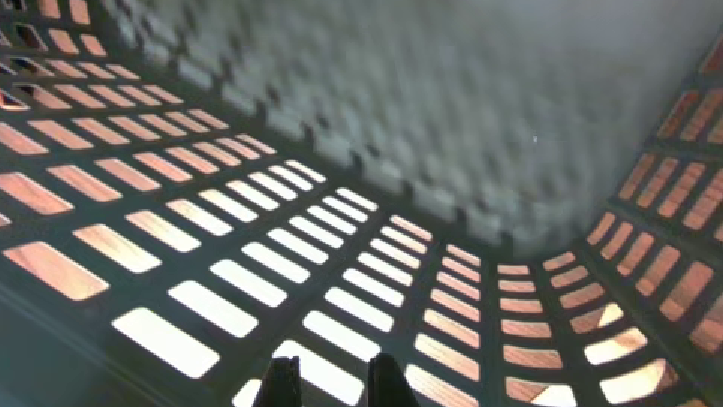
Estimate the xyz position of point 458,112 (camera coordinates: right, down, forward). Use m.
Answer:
(0.058, -0.054, 0.296)

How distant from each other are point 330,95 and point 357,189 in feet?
0.210

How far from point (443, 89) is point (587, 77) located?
0.079 metres

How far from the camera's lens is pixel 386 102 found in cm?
30.5

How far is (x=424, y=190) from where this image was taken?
0.306 m

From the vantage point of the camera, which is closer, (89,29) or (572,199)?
(572,199)

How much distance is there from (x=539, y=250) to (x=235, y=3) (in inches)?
9.77

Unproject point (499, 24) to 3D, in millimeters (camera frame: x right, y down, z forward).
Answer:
(79, -103, 285)

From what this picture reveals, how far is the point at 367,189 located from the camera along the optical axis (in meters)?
0.307

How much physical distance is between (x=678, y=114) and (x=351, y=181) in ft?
0.588

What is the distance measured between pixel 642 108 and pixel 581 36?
0.052m

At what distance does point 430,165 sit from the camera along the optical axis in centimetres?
30.4

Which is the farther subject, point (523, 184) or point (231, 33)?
point (231, 33)

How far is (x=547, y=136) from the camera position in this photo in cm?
28.7

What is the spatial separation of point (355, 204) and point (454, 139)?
0.074 metres

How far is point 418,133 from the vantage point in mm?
303

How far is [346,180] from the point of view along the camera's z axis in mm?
308

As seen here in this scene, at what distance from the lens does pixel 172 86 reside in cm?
32.5

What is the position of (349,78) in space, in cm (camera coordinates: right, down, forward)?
(-0.8, -7.9, 30.9)

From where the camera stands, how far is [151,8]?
331mm
